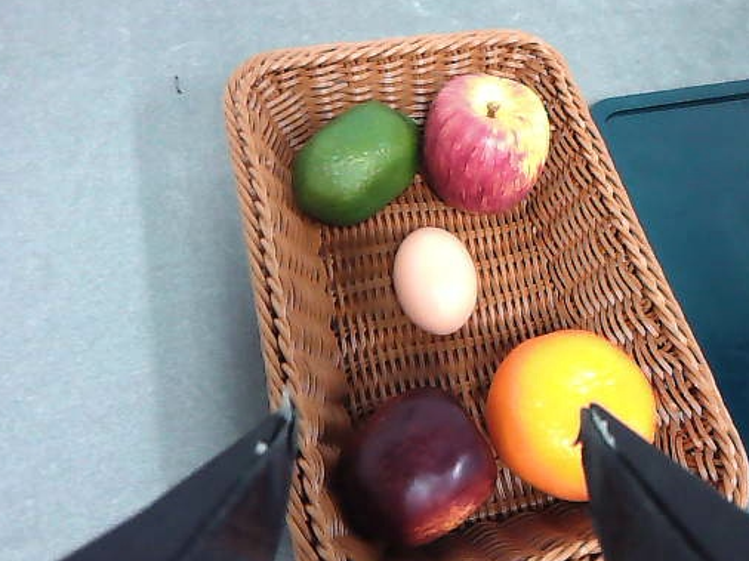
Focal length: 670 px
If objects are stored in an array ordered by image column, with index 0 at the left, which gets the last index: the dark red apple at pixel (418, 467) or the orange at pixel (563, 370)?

the orange

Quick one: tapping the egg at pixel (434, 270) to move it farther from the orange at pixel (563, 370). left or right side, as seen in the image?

right

